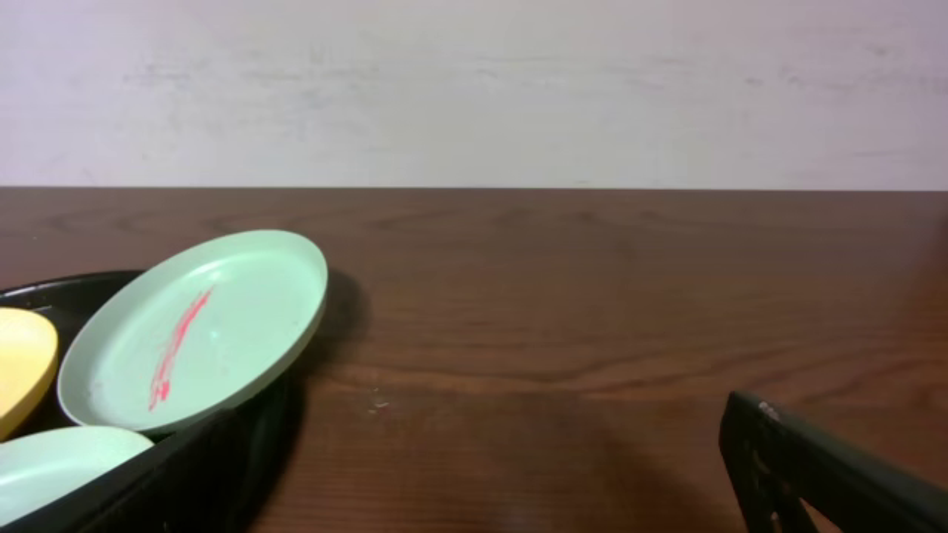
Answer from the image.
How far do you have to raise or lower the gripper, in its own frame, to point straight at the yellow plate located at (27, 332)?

Down: 12 cm

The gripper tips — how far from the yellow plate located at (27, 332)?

Approximately 42 cm

